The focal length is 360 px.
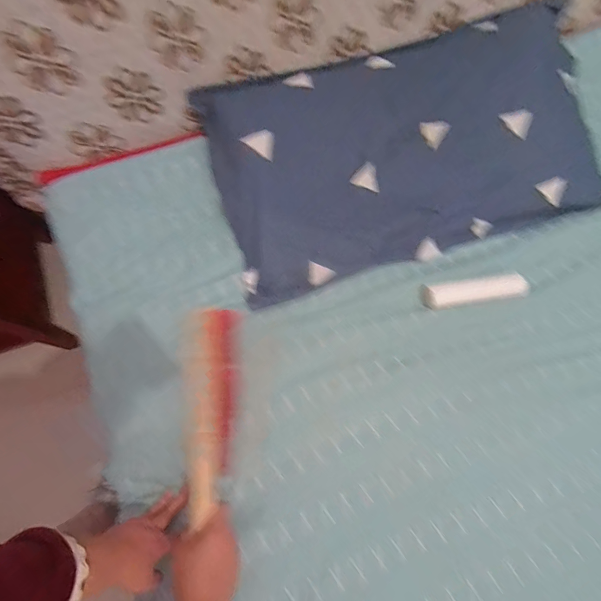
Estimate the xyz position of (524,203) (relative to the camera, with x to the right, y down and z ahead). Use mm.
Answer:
(431, -185, 711)

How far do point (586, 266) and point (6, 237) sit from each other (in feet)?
5.150

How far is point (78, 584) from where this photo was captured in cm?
36.6

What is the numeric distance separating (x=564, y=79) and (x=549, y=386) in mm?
608

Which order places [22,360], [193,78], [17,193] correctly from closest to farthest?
[193,78] < [17,193] < [22,360]

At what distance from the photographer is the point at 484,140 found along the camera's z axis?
2.328ft

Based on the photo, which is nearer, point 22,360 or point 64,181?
point 64,181

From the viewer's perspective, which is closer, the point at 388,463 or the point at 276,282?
the point at 388,463

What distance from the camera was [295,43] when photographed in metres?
0.659

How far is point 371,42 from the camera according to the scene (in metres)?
0.709

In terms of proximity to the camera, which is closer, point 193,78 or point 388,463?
point 388,463

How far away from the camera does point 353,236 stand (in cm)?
66.1

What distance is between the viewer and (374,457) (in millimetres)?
578

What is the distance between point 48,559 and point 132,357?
0.320 m

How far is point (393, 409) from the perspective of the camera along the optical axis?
1.967ft

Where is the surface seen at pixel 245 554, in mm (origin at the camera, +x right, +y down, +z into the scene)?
(-80, 372, 516)

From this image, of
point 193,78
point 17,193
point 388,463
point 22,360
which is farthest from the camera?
point 22,360

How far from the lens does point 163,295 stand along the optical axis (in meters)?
0.650

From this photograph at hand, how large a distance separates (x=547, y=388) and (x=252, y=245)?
0.565 m

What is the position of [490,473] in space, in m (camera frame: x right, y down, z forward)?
(0.303, 0.276, 0.572)

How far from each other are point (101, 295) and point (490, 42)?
87.2 centimetres

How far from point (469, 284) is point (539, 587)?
478 mm

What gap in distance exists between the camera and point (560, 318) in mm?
653
